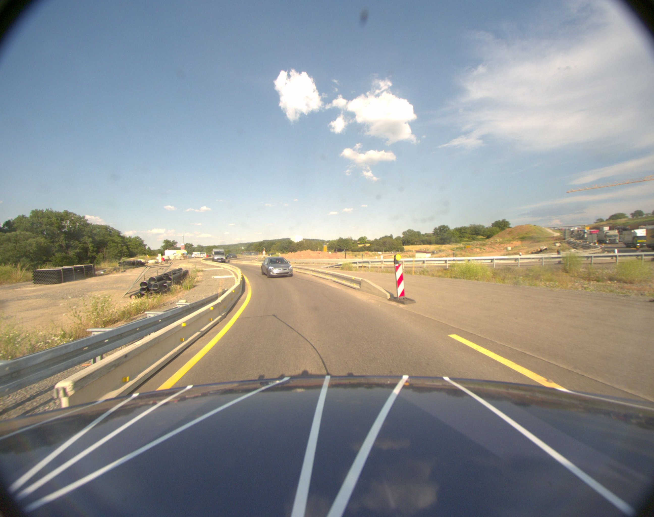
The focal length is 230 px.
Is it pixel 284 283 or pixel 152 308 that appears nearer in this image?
pixel 152 308

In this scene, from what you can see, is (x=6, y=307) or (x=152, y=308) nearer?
(x=152, y=308)

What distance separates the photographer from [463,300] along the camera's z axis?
7.49m

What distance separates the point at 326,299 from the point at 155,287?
30.7ft

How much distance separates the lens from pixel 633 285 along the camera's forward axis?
43.8 ft

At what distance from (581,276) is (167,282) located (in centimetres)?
2726

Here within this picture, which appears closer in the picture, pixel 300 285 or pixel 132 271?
pixel 300 285

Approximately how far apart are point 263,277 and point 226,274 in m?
4.26

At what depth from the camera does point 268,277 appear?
52.7 ft

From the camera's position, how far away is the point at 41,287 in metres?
15.9

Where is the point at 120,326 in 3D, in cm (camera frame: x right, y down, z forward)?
(-565, 178, 626)

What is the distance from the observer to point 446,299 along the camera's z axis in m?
7.70

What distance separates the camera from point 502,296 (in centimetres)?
759

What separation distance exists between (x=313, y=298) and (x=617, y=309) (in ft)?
27.6

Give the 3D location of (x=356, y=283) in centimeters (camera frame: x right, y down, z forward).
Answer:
(121, 98, 988)

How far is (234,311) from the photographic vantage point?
7.49m

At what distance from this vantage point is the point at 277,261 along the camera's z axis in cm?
1890

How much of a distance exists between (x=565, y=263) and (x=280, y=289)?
22.6 metres

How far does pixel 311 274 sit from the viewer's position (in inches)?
665

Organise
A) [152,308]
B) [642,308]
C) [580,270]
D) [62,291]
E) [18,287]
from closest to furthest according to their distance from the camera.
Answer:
[642,308]
[152,308]
[62,291]
[18,287]
[580,270]

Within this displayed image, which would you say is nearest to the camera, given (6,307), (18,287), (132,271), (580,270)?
(6,307)

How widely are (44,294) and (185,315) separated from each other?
1422 cm

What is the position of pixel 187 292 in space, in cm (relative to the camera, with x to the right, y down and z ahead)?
(-753, 165, 1227)
